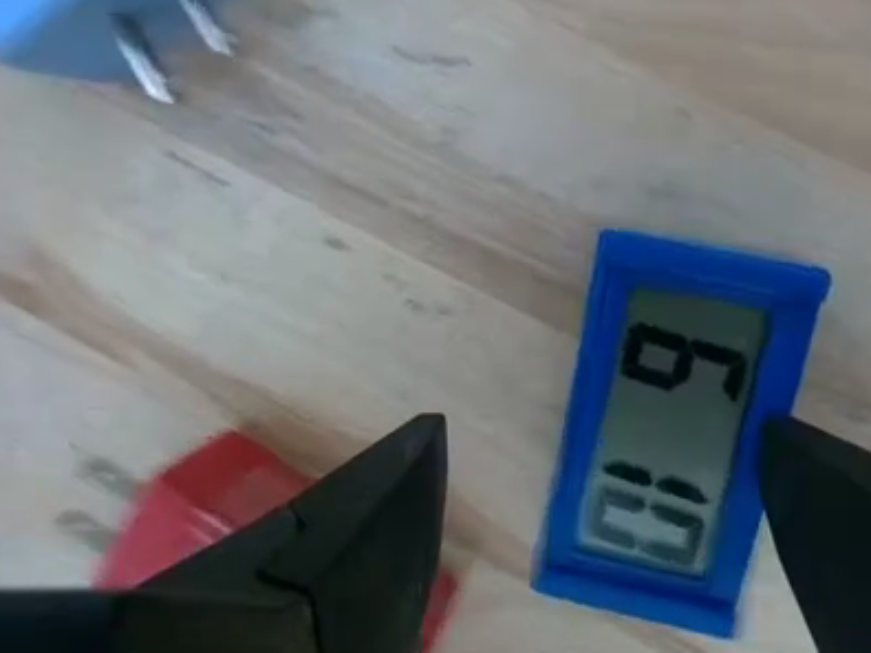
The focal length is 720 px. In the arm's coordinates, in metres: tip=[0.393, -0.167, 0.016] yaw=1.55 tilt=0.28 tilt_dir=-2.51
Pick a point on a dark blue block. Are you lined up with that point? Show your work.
Dark blue block: pixel (684, 440)
Going straight down, the gripper lands at: (603, 428)
Offset right in the image ≈ 0.013 m
Offset up in the image ≈ -0.001 m
Image right, in the arm's axes = (cos(yaw), sin(yaw)) = (cos(1.55), sin(1.55)) = (0.021, 1.000)
Image up, in the arm's axes = (-sin(yaw), cos(yaw)) = (-1.000, 0.021)
Move = offset right × image right + offset up × image up = 0.013 × (0.021, 1.000) + (-0.001) × (-1.000, 0.021) = (0.001, 0.013) m
Target = tip + move = (0.393, -0.167) + (0.001, 0.013) = (0.394, -0.154) m
Length of the move = √(0.001² + 0.013²) = 0.013 m
Lined up (within 0.02 m)? 0.013 < 0.02, so yes
